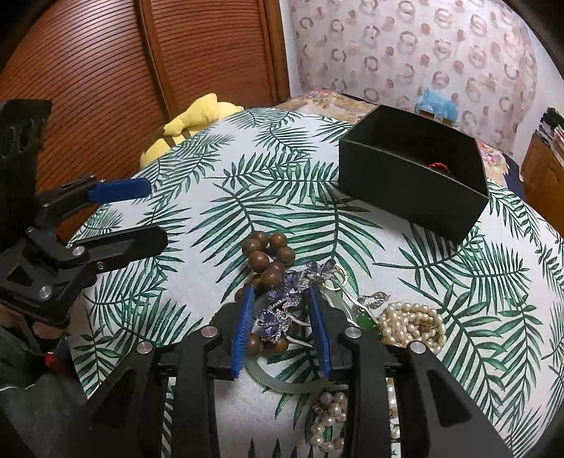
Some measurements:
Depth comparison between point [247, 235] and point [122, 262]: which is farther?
Point [247, 235].
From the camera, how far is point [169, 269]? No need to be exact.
17 cm.
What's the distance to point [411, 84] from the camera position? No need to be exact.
125 cm.
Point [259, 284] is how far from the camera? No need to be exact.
13 cm.
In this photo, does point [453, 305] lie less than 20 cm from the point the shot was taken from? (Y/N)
Y.
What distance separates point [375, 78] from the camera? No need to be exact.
141 cm.
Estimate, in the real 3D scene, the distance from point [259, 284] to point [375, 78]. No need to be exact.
212 cm.
